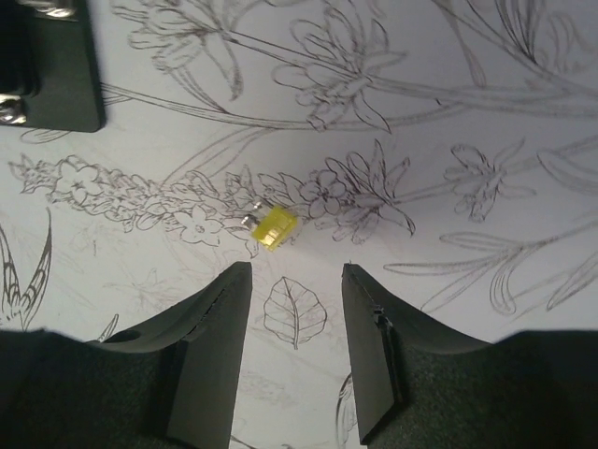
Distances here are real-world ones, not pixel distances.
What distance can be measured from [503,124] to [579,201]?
0.058 metres

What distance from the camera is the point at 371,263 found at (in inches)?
6.99

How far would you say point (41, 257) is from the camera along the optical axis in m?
0.168

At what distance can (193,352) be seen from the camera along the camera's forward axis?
6.4cm

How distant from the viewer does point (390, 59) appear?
13.2 cm

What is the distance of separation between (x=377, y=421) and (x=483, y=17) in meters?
0.133

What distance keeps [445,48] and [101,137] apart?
0.436 ft

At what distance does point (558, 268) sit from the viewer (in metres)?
0.185

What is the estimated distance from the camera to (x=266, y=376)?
216mm

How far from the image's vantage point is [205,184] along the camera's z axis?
0.153 metres

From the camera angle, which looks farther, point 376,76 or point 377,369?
point 376,76

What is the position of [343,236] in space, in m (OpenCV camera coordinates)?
(0.019, 0.004, 0.169)

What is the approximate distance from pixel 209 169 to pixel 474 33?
111mm

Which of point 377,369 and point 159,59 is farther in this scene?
point 159,59

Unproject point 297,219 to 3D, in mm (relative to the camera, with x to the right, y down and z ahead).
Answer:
(-2, -3, 163)

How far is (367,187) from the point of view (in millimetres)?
157

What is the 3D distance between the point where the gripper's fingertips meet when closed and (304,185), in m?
0.036

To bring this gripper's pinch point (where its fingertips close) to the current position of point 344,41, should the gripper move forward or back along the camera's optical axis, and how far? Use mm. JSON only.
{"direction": "back", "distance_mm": 21}

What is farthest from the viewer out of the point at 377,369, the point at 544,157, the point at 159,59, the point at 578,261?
the point at 578,261

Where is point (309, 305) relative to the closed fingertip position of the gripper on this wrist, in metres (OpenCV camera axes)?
(0.010, 0.023, 0.041)

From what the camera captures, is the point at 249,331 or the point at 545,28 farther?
the point at 249,331

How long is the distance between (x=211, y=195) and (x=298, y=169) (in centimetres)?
3.9

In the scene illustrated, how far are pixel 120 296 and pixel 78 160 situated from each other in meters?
0.071

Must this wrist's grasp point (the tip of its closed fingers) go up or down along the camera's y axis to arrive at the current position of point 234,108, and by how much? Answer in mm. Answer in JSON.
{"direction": "up", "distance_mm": 63}

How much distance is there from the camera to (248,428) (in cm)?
24.2

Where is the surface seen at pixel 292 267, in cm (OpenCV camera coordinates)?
(-0.4, 1.9, 17.6)

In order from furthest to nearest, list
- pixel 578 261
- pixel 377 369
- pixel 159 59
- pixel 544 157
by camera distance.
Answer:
pixel 578 261, pixel 544 157, pixel 159 59, pixel 377 369
